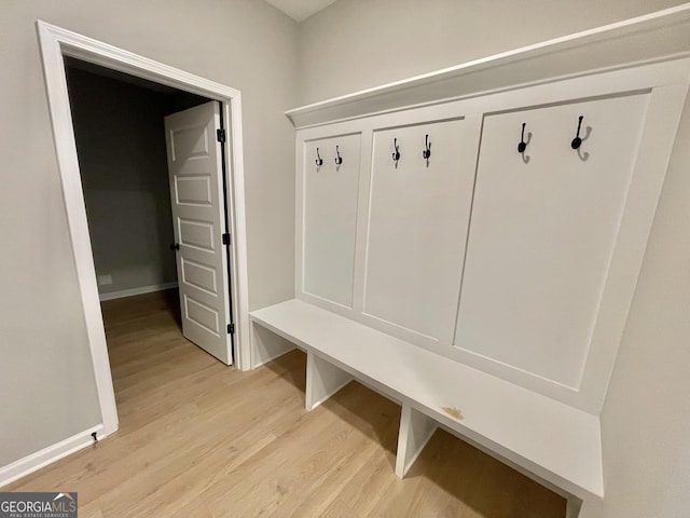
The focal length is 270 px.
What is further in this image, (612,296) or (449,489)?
(449,489)

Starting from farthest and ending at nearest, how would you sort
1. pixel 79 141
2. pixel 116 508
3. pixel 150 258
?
pixel 150 258
pixel 79 141
pixel 116 508

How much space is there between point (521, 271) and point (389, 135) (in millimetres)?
1090

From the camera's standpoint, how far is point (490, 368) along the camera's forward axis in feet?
4.84

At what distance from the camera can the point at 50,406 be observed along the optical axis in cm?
139

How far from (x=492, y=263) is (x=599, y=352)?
56 centimetres

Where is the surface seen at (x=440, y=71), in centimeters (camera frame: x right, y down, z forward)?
(47, -93, 135)

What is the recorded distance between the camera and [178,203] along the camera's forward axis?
94.2 inches

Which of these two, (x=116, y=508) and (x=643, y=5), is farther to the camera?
(x=116, y=508)

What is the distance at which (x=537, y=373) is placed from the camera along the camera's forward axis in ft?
4.41

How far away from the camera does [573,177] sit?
117 centimetres

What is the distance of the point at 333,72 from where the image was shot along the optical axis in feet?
6.47

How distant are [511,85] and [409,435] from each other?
177 cm

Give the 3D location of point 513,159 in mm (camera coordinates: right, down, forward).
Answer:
(813, -481, 1306)

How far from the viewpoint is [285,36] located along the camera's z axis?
80.9 inches

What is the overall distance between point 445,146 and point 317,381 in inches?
67.0

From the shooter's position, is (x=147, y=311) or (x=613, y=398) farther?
(x=147, y=311)

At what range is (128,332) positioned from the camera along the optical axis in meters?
2.77

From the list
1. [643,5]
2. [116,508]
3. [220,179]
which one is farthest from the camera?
[220,179]

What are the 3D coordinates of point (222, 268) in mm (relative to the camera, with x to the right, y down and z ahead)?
(-947, 71, 2098)

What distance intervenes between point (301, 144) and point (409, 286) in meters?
1.43

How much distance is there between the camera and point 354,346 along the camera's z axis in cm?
172

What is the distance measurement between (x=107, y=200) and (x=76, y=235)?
2.85m
